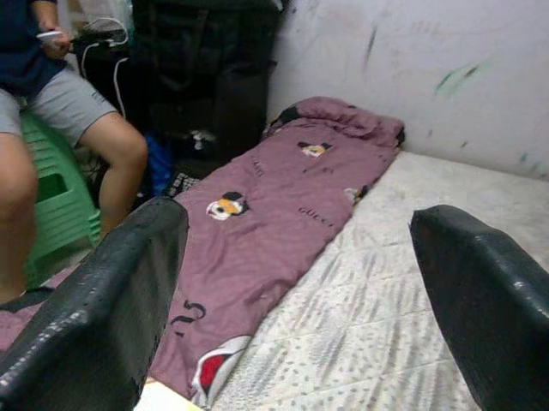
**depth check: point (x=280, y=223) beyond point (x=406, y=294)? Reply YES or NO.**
YES.

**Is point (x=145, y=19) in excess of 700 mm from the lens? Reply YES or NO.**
YES.

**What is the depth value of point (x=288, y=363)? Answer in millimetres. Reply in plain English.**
In this image, the depth of point (x=288, y=363) is roughly 513 mm.

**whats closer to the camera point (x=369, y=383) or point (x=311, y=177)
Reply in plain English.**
Between point (x=369, y=383) and point (x=311, y=177), the one closer to the camera is point (x=369, y=383).

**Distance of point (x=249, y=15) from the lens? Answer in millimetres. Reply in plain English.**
Point (x=249, y=15) sits 1051 mm from the camera.

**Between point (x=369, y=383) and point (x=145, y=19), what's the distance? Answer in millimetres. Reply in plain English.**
The vector from point (x=369, y=383) to point (x=145, y=19) has a length of 1176 mm.

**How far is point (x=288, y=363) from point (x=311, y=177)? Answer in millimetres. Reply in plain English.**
The distance from point (x=288, y=363) to point (x=311, y=177) is 583 mm.

